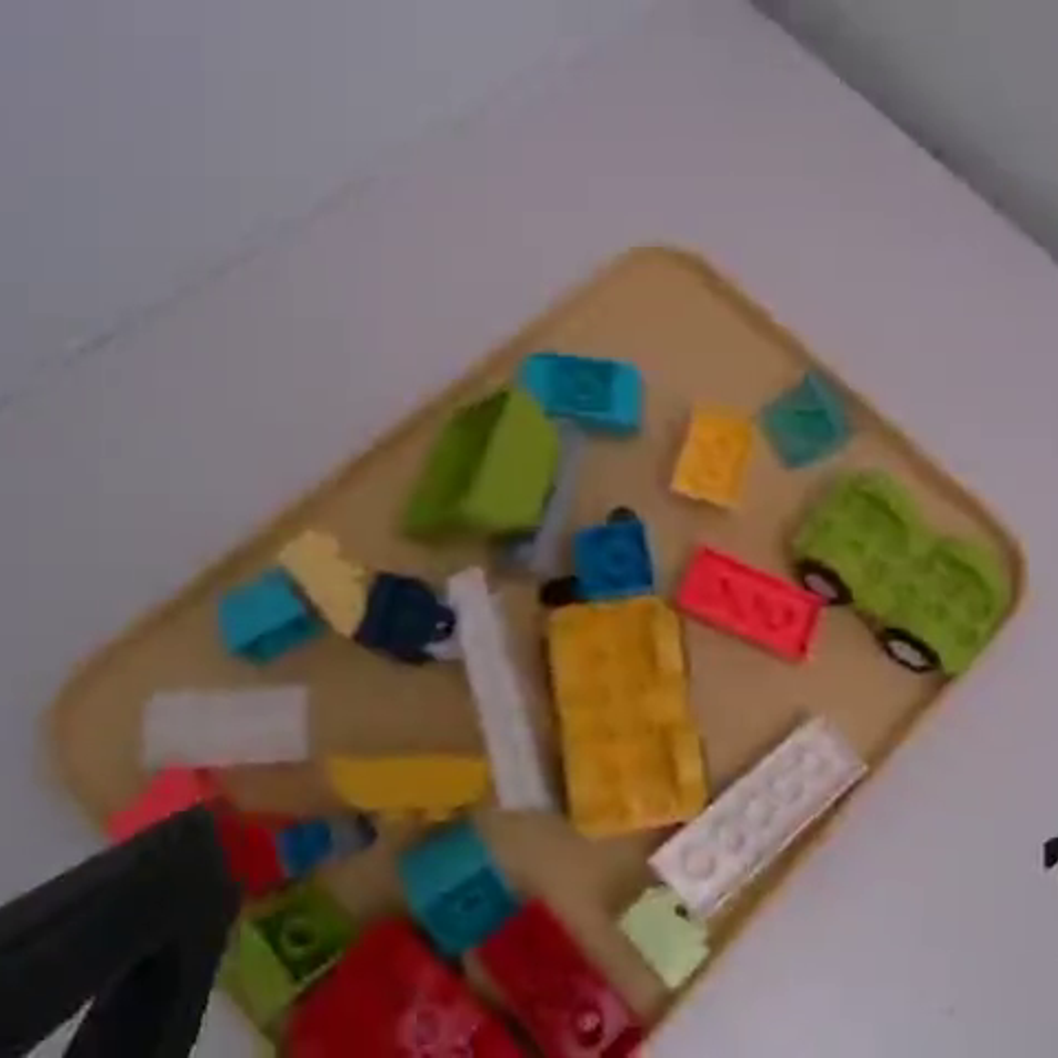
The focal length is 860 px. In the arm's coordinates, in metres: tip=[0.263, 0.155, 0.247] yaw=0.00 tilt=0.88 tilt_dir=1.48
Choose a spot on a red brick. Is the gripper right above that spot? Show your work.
Red brick: pixel (748, 602)
Spot straight below the gripper: (578, 899)
Offset right in the picture ~ 0.074 m
Offset up in the picture ~ 0.125 m
Picture right, in the arm's axes = (cos(yaw), sin(yaw)) = (cos(0.00), sin(0.00)) = (1.000, 0.000)
Picture up, in the arm's axes = (-sin(yaw), cos(yaw)) = (0.000, 1.000)
Move = offset right * picture right + offset up * picture up = 0.074 * (1.000, 0.000) + 0.125 * (0.000, 1.000) = (0.074, 0.125) m
Goal = tip + move = (0.263, 0.155) + (0.074, 0.125) = (0.337, 0.280) m
Distance to move = sqrt(0.074**2 + 0.125**2) = 0.145 m
Lined up (within 0.02 m)? 0.145 >= 0.02, so no
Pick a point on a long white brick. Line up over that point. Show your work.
Long white brick: pixel (759, 812)
Spot straight below the gripper: (578, 899)
Offset right in the picture ~ 0.075 m
Offset up in the picture ~ 0.034 m
Picture right, in the arm's axes = (cos(yaw), sin(yaw)) = (cos(0.00), sin(0.00)) = (1.000, 0.000)
Picture up, in the arm's axes = (-sin(yaw), cos(yaw)) = (0.000, 1.000)
Move = offset right * picture right + offset up * picture up = 0.075 * (1.000, 0.000) + 0.034 * (0.000, 1.000) = (0.075, 0.034) m
Goal = tip + move = (0.263, 0.155) + (0.075, 0.034) = (0.338, 0.189) m
Distance to move = sqrt(0.075**2 + 0.034**2) = 0.082 m
Lined up before moving (within 0.02 m)? 0.082 >= 0.02, so no
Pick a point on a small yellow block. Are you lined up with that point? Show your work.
Small yellow block: pixel (713, 459)
Spot straight below the gripper: (578, 899)
Offset right in the picture ~ 0.057 m
Offset up in the picture ~ 0.190 m
Picture right, in the arm's axes = (cos(yaw), sin(yaw)) = (cos(0.00), sin(0.00)) = (1.000, 0.000)
Picture up, in the arm's axes = (-sin(yaw), cos(yaw)) = (0.000, 1.000)
Move = offset right * picture right + offset up * picture up = 0.057 * (1.000, 0.000) + 0.190 * (0.000, 1.000) = (0.057, 0.190) m
Goal = tip + move = (0.263, 0.155) + (0.057, 0.190) = (0.320, 0.345) m
Distance to move = sqrt(0.057**2 + 0.190**2) = 0.198 m
Lined up (within 0.02 m)? 0.198 >= 0.02, so no
